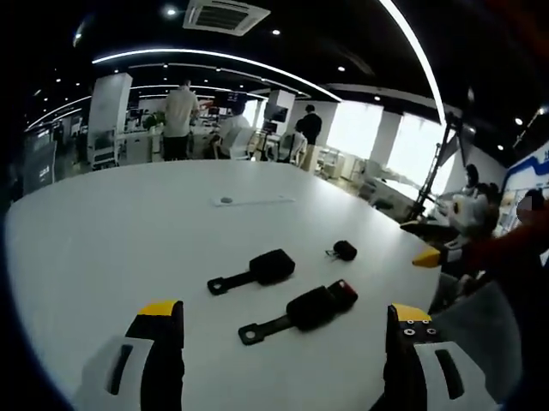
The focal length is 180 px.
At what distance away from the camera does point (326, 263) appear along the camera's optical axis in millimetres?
386

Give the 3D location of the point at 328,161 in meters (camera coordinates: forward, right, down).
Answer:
(4.193, 1.080, -1.426)

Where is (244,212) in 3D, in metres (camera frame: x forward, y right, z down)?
(0.501, -0.109, -0.019)

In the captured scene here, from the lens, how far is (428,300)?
318mm

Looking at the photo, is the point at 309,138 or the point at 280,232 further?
the point at 309,138

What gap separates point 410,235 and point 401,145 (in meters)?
4.027

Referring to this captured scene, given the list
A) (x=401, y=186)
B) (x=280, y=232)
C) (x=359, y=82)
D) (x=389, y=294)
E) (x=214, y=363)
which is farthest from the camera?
(x=359, y=82)

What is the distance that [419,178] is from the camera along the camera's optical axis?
322.0 centimetres

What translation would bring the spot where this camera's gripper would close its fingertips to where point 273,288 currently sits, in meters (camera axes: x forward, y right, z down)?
(0.179, -0.022, 0.058)

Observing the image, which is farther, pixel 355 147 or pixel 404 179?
pixel 355 147

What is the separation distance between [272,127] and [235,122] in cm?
132.9

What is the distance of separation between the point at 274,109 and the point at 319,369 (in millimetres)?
3808

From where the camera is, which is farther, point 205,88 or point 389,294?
point 205,88

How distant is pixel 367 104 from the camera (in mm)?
3809

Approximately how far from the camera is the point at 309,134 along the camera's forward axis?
3.086 m

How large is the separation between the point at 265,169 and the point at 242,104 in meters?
2.498

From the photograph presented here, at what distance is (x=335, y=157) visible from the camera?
4173 mm

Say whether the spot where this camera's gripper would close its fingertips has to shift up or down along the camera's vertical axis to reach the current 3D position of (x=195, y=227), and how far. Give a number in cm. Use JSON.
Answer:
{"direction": "up", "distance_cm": 4.1}

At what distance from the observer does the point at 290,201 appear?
643 millimetres

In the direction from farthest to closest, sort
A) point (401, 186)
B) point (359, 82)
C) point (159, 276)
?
1. point (359, 82)
2. point (401, 186)
3. point (159, 276)

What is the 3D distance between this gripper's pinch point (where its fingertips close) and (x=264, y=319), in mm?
154

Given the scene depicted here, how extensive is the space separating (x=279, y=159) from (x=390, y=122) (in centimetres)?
317.6

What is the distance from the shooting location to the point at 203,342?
0.591ft

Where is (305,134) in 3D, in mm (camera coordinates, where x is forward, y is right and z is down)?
(3077, 404, -1566)

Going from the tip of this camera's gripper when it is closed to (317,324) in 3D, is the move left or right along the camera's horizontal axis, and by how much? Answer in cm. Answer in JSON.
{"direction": "right", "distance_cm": 4.9}

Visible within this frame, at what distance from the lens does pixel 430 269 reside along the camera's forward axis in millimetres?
443

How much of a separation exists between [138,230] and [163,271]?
15.2 centimetres
